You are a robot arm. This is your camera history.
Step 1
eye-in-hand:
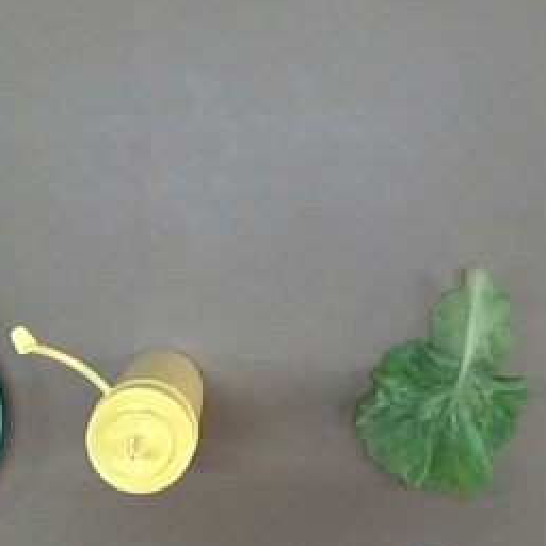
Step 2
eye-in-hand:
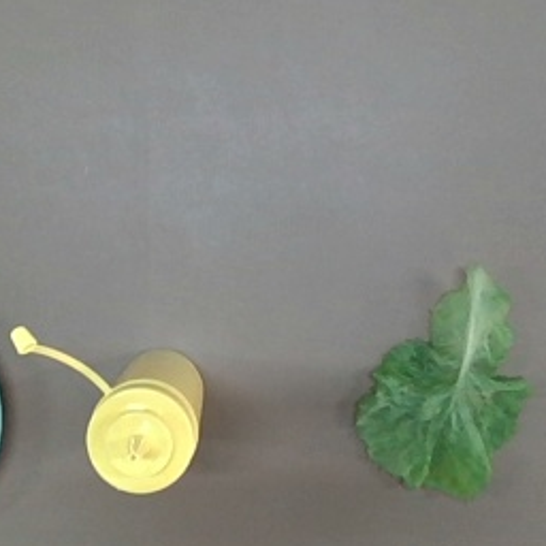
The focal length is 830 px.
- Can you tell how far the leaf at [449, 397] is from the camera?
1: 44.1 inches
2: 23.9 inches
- 2
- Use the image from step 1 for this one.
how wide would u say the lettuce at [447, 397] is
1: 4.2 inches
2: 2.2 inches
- 1
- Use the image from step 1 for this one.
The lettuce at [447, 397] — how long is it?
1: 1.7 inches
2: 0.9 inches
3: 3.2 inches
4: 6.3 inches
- 4
